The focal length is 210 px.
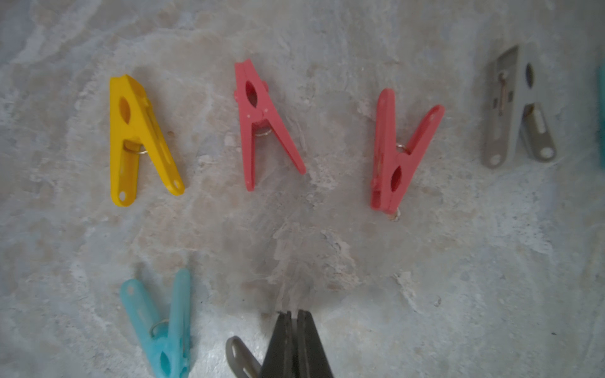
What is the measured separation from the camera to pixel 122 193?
104 millimetres

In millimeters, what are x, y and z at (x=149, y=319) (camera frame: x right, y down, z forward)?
(-73, 56, 108)

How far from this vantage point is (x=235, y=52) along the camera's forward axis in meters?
0.110

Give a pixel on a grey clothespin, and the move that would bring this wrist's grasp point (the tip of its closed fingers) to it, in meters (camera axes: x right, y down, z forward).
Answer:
[240,357], offset (-0.028, 0.025, 0.015)

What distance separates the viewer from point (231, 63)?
0.110 m

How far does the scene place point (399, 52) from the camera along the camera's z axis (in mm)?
112

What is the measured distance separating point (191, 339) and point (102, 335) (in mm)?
48

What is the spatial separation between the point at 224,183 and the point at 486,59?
0.154 m

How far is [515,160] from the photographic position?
0.116m

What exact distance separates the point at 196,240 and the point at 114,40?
0.104 meters

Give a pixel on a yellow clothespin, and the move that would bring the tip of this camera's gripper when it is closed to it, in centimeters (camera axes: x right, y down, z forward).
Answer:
[137,140], offset (-7.5, -7.7, 0.6)

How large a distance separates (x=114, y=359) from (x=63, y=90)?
0.442ft

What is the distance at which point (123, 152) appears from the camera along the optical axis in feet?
0.328

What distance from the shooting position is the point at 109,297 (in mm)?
113

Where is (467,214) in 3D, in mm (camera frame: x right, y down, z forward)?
(96, 7, 116)

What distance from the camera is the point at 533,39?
11.5 cm
